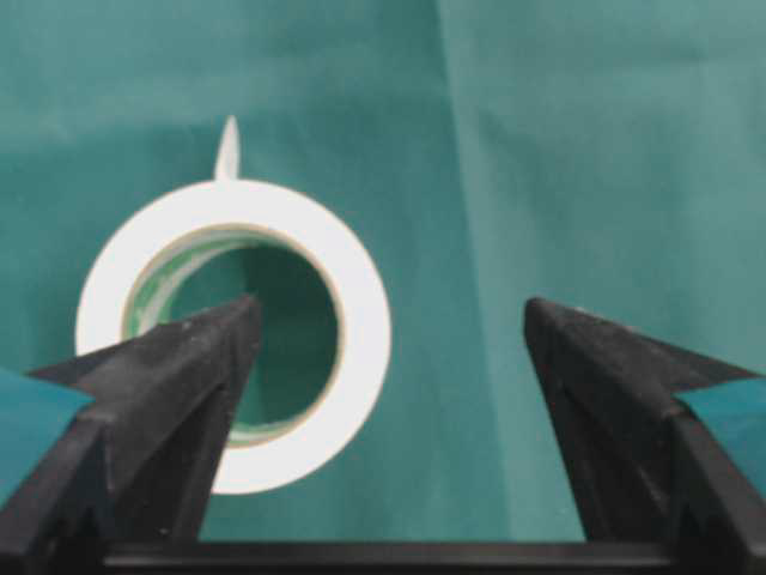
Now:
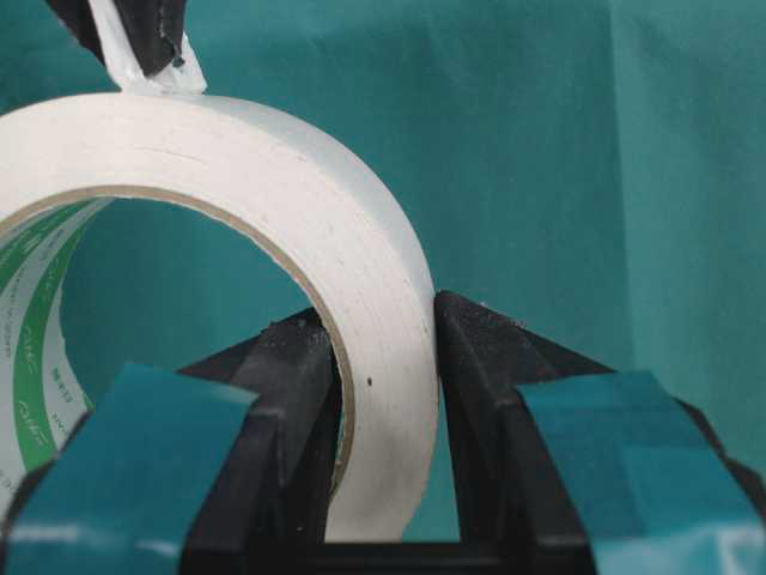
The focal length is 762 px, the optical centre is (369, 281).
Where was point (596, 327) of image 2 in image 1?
[471, 370]
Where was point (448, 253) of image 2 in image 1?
[321, 296]
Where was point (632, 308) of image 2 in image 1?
[505, 350]
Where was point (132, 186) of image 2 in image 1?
out of view
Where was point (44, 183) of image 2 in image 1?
out of view
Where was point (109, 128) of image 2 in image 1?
out of view
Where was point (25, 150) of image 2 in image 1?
out of view
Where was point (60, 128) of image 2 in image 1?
out of view
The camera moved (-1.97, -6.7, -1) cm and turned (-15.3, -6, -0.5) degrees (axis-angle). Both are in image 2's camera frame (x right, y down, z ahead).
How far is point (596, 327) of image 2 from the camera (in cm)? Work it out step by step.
In image 1: (471, 370)
Lens distortion: small
Without the rotation = (471, 370) rotated by (15.3, 6, 0.5) degrees = (555, 166)
Disparity in y = 166 - 327 = -161 px
Pixels from centre = 166 - 281 = -115 px
Depth = (focal length · move down - pixels from centre · move ahead) / disparity = (762 · (-6.7) - (-115) · (-1)) / (-161) = (-5105.4 - 115) / (-161) = -5220.4 / (-161) = 32.4 cm
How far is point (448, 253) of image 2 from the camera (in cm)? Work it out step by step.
In image 1: (321, 296)
Lens distortion: small
Without the rotation = (321, 296) rotated by (15.3, 6, 0.5) degrees = (402, 88)
Disparity in y = 88 - 253 = -165 px
Pixels from centre = 88 - 281 = -193 px
Depth = (focal length · move down - pixels from centre · move ahead) / disparity = (762 · (-6.7) - (-193) · (-1)) / (-165) = (-5105.4 - 193) / (-165) = -5298.4 / (-165) = 32.1 cm
